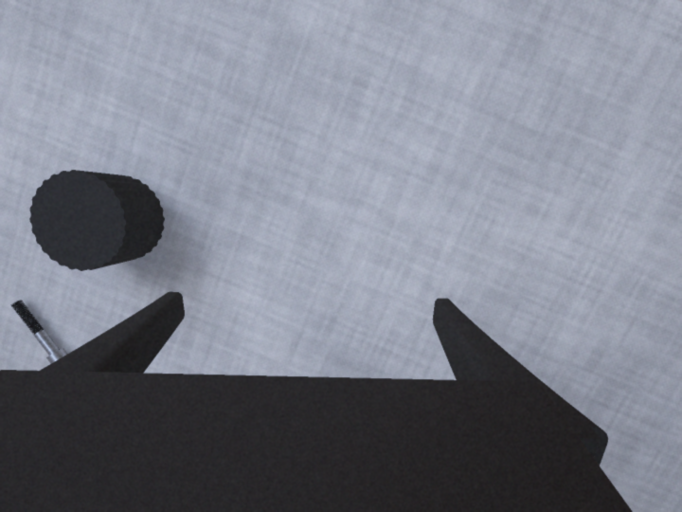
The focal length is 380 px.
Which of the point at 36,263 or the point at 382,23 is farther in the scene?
the point at 36,263

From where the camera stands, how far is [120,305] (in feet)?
0.603

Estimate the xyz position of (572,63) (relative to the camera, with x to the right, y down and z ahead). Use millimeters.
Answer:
(96, -80, 156)

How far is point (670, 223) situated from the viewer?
16.2 centimetres

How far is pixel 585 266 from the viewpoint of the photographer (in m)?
0.167

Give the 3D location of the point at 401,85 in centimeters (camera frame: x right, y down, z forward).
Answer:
(2.6, -7.3, 16.1)

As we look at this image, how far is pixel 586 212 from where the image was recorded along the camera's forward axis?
0.537ft

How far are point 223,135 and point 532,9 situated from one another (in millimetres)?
141

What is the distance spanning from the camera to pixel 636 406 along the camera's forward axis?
0.572 feet

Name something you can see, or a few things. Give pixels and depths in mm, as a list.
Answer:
- cap (95, 219): 148 mm
- bolt (38, 332): 182 mm

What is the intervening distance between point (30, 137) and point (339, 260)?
0.155 m

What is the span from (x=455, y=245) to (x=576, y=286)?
57 mm

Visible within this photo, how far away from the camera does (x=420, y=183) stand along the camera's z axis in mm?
166

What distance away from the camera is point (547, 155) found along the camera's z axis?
6.35 inches

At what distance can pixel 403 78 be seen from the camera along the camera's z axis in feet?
0.527
